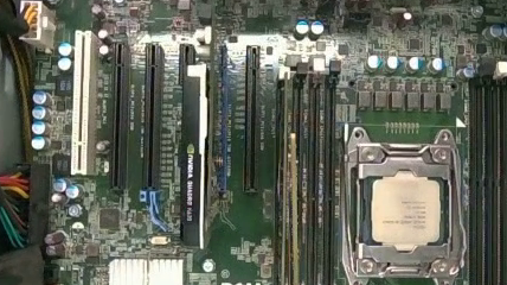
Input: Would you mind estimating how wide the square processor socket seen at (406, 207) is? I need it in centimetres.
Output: 4.4 cm
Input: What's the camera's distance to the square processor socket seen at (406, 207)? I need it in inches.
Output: 11.4 in
